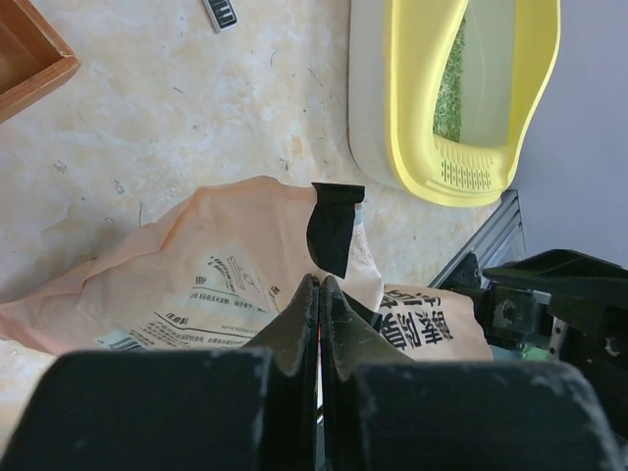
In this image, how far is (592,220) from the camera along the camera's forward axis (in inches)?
27.78

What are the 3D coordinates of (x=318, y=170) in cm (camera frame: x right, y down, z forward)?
(-0.1, -7.0, 41.0)

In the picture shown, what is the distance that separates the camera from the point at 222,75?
32.8 centimetres

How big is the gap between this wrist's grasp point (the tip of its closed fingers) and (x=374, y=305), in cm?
2.4

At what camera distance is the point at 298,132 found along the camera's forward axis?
38.9 centimetres

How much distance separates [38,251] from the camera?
0.250 m

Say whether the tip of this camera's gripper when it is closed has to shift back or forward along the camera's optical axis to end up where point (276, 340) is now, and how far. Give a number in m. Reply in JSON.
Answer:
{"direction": "back", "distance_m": 0.063}

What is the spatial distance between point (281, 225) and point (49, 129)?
0.642 feet

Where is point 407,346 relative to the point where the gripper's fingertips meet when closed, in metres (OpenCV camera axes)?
(0.054, 0.050, 0.090)

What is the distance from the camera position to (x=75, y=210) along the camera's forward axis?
26.2 centimetres

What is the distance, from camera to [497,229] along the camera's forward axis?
2.383 feet

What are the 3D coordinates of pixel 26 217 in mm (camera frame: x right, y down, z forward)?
(-189, -12, 244)

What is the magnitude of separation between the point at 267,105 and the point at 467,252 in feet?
1.457

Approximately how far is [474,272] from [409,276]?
0.181 meters

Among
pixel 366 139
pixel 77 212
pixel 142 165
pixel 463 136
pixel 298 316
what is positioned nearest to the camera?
pixel 298 316

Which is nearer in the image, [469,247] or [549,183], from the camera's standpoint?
[469,247]

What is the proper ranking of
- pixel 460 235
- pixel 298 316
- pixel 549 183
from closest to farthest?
pixel 298 316 → pixel 460 235 → pixel 549 183

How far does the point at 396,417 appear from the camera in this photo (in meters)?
0.030

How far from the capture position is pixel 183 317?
193 millimetres

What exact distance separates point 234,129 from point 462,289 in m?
0.423

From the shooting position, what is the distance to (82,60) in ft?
0.847

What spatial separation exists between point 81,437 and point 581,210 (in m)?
0.850

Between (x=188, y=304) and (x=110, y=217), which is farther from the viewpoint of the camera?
(x=110, y=217)

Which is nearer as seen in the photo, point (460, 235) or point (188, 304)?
point (188, 304)

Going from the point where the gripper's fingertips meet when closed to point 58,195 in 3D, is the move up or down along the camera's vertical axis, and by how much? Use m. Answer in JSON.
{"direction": "up", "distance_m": 0.046}

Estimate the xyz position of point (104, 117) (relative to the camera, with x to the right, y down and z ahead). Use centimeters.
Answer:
(-15.2, -8.4, 27.0)

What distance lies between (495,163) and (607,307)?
254 millimetres
